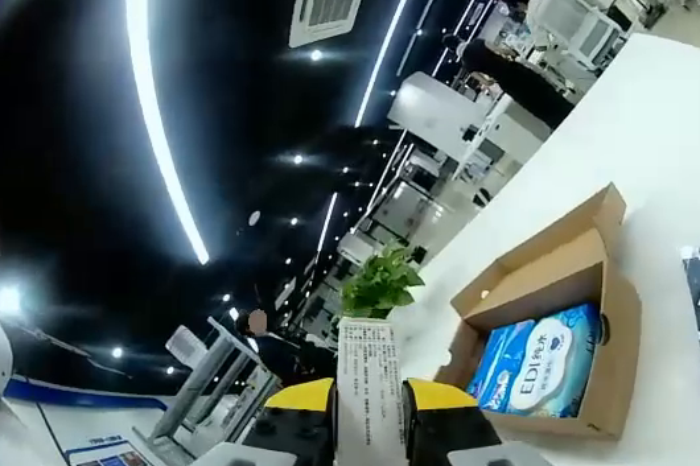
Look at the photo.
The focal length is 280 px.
The maximum extent of the small green plant is roughly 29.9 cm.
The actual distance between the soft packs @ (539, 363) and the small green plant @ (383, 284) is close to 67.0 cm.
In this photo, of the soft packs and the small green plant, the more distant one is the small green plant.
